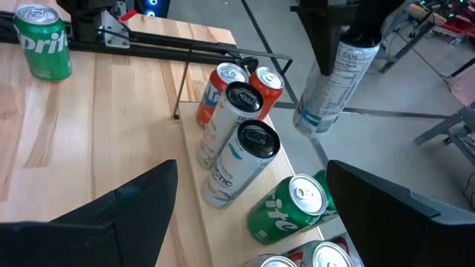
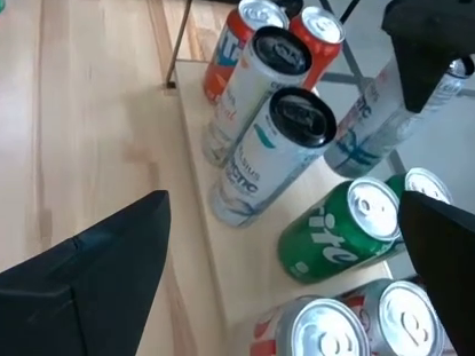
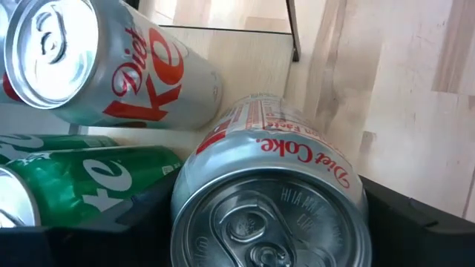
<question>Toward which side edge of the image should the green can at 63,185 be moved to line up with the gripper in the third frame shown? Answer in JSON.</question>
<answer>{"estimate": "right"}</answer>
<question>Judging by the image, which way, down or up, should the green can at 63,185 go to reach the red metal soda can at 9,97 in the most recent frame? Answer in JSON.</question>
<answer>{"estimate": "up"}</answer>
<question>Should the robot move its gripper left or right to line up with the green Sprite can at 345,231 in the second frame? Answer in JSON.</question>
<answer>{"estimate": "right"}</answer>
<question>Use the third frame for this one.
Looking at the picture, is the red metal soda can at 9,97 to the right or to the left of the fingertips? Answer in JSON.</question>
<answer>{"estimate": "left"}</answer>
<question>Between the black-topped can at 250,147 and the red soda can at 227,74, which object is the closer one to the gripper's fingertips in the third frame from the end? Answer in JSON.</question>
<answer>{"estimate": "black-topped can"}</answer>
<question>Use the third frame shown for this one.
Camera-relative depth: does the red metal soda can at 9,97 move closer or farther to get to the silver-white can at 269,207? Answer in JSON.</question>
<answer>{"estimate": "closer"}</answer>
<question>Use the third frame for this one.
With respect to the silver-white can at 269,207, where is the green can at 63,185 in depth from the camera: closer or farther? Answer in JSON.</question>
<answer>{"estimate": "farther"}</answer>
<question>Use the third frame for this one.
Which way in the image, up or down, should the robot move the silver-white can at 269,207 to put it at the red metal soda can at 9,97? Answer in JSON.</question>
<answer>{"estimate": "up"}</answer>
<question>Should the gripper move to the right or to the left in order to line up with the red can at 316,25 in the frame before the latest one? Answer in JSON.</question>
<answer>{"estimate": "right"}</answer>
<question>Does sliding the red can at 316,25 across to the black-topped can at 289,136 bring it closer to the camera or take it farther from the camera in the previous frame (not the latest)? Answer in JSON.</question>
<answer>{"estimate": "closer"}</answer>
